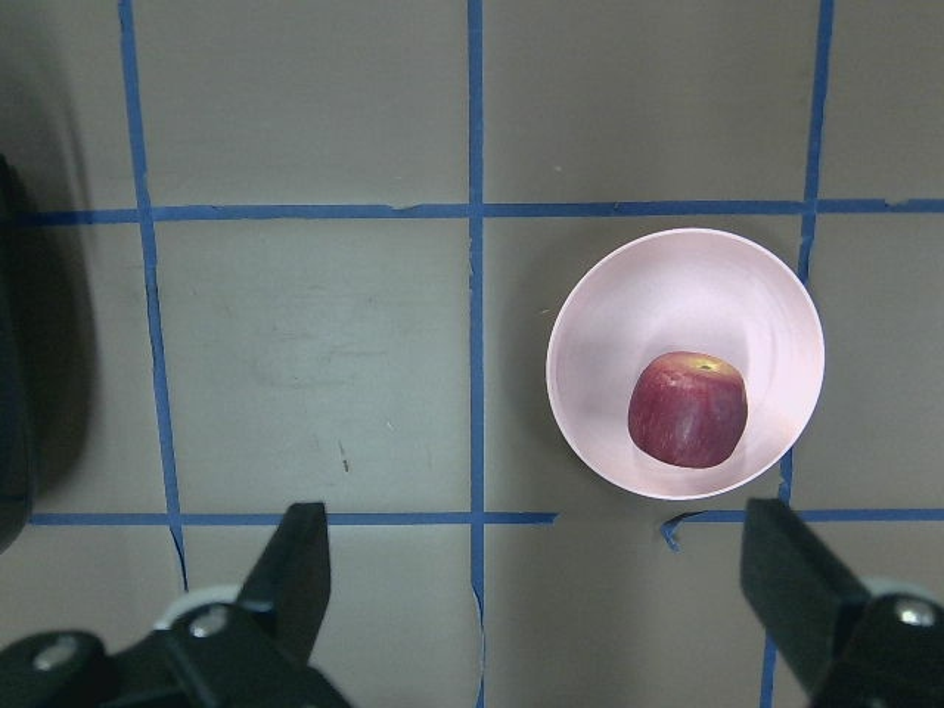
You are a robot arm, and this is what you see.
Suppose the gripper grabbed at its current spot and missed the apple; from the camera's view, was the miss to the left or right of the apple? left
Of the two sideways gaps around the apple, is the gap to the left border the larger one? yes
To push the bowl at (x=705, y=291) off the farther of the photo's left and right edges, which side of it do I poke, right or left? right
